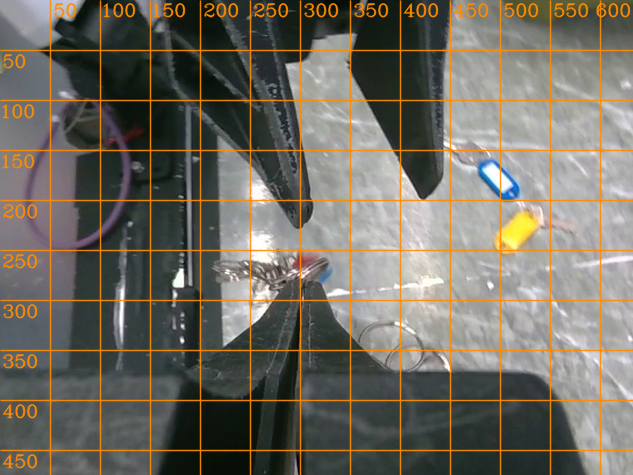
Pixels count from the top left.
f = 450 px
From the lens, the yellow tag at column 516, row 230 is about forty-one centimetres away.
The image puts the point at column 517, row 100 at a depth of forty-six centimetres.
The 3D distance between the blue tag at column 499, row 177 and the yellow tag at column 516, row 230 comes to six centimetres.
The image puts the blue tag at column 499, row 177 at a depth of forty-three centimetres.
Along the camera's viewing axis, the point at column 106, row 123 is forty-nine centimetres out.
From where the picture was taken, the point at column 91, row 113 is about fifty centimetres away.
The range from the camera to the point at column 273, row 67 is thirteen centimetres.
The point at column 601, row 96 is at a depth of forty-five centimetres.
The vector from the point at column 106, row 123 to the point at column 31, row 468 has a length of fifty-three centimetres.
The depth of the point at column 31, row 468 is three centimetres.
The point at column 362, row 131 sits forty-seven centimetres from the camera.
